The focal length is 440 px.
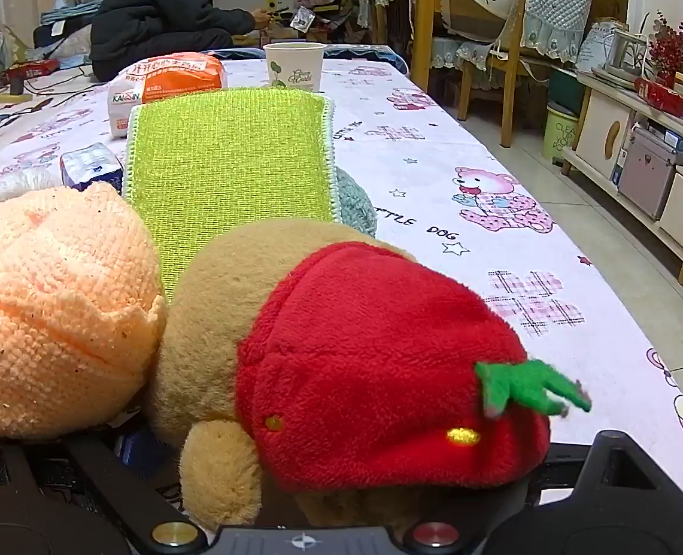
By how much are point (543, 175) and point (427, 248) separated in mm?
1580

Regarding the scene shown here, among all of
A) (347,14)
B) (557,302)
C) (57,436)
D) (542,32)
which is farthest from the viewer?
(347,14)

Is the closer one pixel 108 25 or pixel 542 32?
pixel 108 25

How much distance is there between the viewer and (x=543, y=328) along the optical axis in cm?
19.3

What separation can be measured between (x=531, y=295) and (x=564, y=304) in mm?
19

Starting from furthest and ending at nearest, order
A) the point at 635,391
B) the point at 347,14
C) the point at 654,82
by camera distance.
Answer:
1. the point at 347,14
2. the point at 654,82
3. the point at 635,391

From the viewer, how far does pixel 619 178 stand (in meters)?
1.24

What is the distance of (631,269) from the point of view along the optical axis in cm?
109.5

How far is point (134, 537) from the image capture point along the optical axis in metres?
0.06

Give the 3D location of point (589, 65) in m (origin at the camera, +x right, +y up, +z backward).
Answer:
(0.984, 0.837, -1.423)

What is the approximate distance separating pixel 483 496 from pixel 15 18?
2742mm

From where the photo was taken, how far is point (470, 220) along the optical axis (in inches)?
10.93

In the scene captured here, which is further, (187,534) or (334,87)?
(334,87)

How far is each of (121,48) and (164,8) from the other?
189 mm

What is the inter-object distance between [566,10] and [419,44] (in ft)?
2.29

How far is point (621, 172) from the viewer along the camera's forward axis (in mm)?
1233

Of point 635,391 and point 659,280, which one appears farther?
point 659,280

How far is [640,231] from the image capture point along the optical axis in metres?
1.28

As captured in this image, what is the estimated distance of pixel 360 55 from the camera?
37.67 inches

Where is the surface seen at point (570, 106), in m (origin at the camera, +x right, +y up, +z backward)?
(0.883, 0.662, -1.475)

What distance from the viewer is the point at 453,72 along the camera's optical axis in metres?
2.02

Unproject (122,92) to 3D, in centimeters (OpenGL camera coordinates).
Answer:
(-20.8, 18.4, -37.4)

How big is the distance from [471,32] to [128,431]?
2.09m
